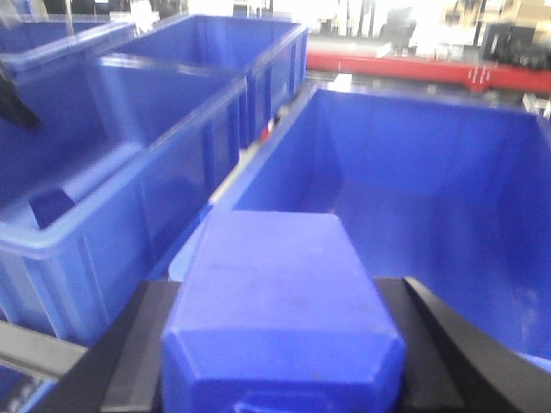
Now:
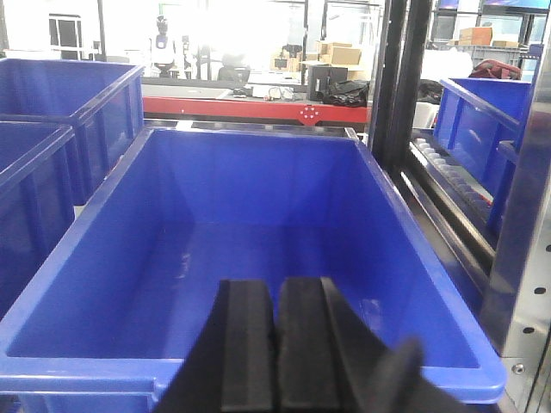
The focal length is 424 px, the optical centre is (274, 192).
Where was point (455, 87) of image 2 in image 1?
out of view
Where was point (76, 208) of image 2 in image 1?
[241, 151]
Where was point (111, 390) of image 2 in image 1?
hidden
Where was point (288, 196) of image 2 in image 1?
[445, 167]
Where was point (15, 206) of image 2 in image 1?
[197, 146]
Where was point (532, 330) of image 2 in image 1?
out of view
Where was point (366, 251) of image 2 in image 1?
[529, 238]
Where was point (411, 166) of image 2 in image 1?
out of view
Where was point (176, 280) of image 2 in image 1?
hidden
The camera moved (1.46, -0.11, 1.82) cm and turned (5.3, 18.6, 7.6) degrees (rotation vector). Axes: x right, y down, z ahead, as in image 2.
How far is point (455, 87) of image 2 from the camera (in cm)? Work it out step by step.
In image 1: out of view, so can't triangulate
Estimated depth ≈ 106.0 cm
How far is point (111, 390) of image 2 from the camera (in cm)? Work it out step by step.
In image 1: hidden, so can't triangulate
Estimated depth ≈ 27.5 cm
